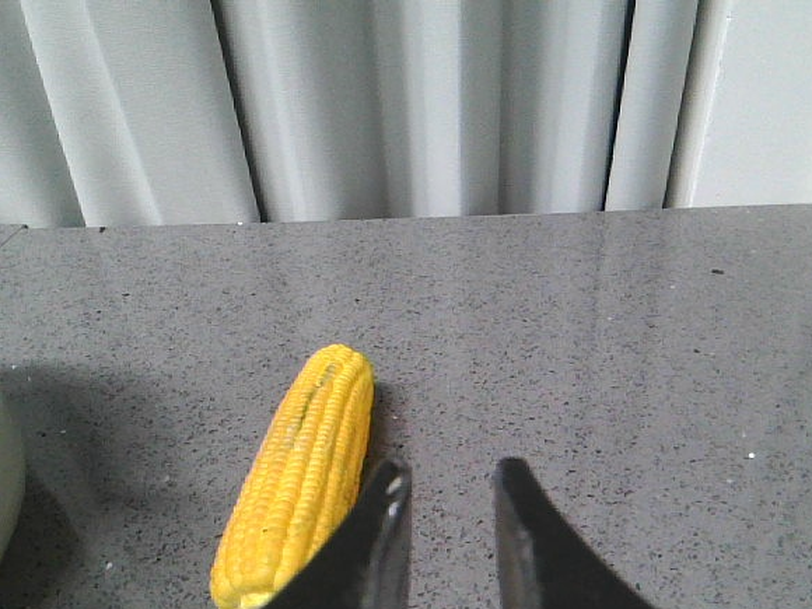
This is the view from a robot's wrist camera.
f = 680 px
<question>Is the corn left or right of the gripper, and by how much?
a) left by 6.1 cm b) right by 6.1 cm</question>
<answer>a)</answer>
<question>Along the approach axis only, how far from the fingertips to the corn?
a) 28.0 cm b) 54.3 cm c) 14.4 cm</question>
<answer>c)</answer>
